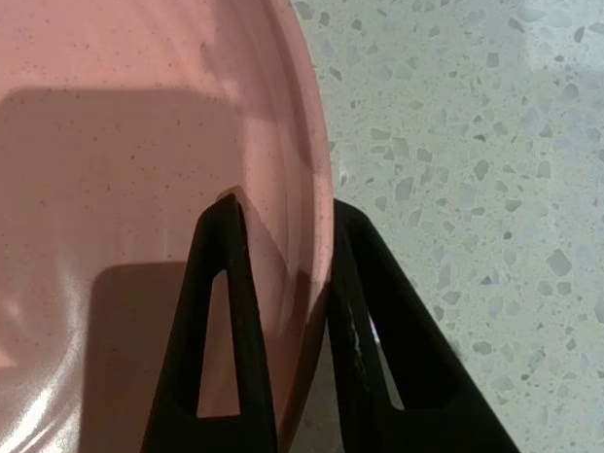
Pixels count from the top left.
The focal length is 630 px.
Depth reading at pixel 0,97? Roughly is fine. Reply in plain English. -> About 139mm from the camera.
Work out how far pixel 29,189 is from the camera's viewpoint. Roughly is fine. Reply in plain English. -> 138mm.
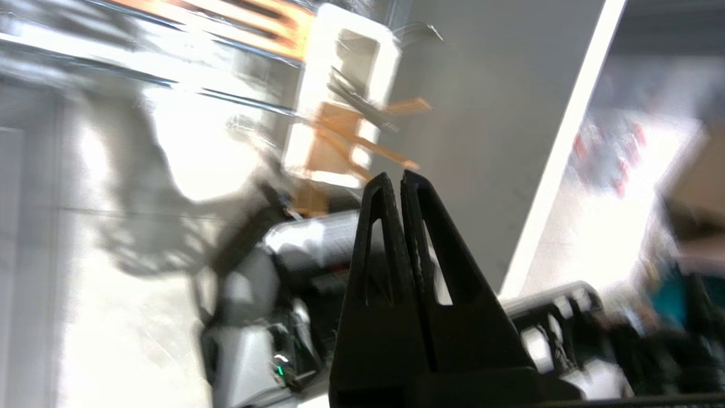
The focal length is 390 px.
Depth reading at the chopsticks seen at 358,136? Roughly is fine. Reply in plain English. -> About 472mm from the camera.
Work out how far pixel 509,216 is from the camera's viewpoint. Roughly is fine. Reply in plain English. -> 304mm.
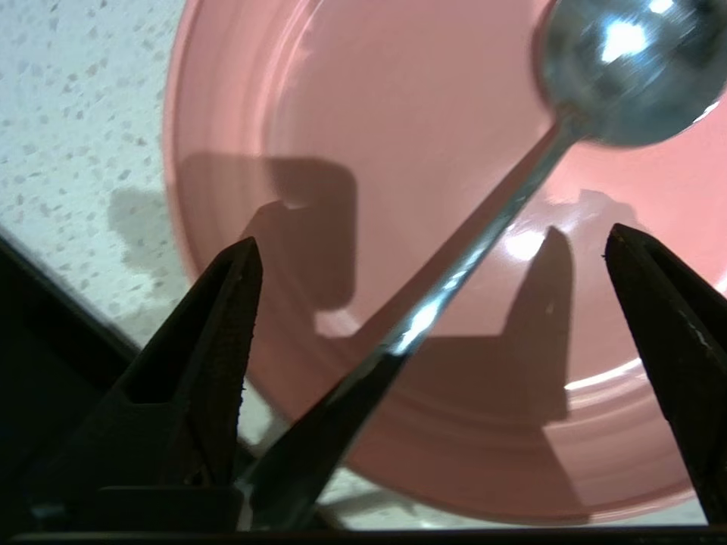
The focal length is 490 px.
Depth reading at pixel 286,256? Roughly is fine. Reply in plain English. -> About 150mm from the camera.
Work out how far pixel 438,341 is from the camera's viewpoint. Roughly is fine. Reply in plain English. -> 149mm.
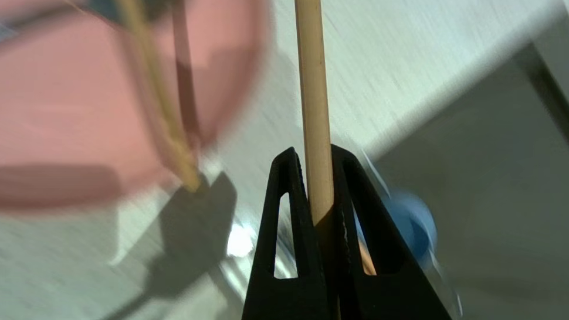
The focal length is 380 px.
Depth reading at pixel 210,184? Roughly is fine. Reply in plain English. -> About 220mm from the camera.
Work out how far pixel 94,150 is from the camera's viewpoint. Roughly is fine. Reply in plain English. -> 189mm.
